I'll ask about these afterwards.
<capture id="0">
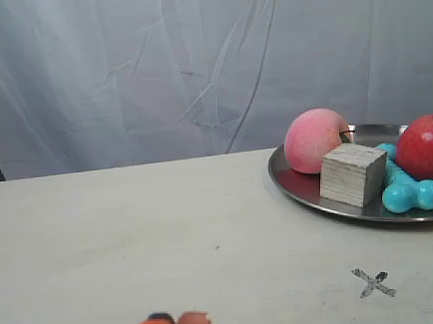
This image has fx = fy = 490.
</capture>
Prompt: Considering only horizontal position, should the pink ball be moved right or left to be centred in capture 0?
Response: Left

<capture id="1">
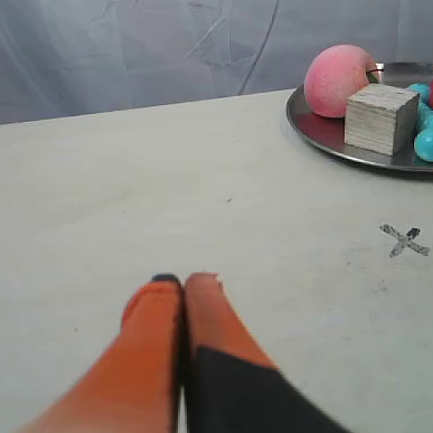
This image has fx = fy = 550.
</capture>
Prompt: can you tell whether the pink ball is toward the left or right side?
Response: Right

